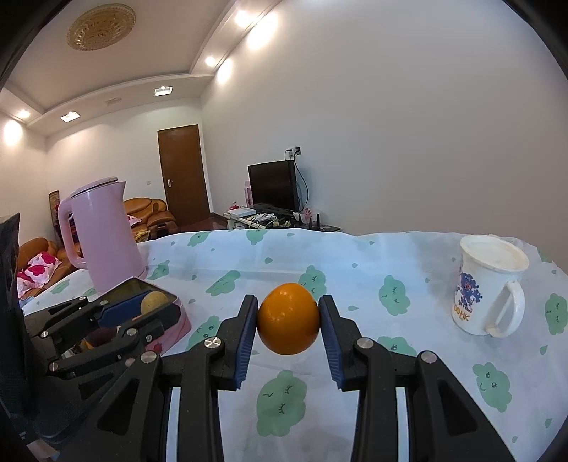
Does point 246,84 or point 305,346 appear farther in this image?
point 246,84

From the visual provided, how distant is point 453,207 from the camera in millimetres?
880

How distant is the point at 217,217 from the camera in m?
4.05

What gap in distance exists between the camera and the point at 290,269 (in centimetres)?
34.7

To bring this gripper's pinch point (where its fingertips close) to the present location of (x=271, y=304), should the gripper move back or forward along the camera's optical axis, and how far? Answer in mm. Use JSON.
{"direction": "back", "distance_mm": 18}

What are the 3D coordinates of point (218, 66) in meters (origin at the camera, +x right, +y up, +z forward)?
(-1.127, 2.917, 2.556)

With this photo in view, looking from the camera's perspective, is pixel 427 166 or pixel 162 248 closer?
pixel 162 248

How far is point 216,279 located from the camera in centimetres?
36.6

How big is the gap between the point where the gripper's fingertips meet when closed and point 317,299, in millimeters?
174

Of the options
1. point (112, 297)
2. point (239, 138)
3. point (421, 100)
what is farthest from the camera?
point (239, 138)

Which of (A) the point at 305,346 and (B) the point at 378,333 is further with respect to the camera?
(B) the point at 378,333

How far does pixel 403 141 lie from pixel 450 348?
118.7cm

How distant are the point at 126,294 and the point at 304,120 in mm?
1747

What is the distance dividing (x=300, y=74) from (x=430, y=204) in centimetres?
144.2

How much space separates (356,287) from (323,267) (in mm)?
61

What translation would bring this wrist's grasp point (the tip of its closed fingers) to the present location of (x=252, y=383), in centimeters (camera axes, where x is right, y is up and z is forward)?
(-3.4, -9.3, 4.5)

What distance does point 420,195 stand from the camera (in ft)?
3.37

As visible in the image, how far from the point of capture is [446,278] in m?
0.26

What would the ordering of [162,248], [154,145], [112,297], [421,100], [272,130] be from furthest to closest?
1. [154,145]
2. [272,130]
3. [421,100]
4. [162,248]
5. [112,297]

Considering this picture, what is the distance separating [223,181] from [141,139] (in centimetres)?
203.9

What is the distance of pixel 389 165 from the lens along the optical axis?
1134 millimetres

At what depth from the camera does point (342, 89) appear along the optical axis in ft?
3.88

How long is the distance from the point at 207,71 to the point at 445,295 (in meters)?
4.12

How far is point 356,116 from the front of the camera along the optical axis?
118.3 cm

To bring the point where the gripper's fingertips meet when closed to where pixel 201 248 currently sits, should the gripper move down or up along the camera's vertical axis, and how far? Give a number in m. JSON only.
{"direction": "up", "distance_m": 0.030}

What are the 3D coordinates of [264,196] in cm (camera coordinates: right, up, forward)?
(-22.1, 48.1, 213.1)

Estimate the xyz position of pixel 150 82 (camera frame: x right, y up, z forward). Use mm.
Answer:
(-2249, 2667, 2299)
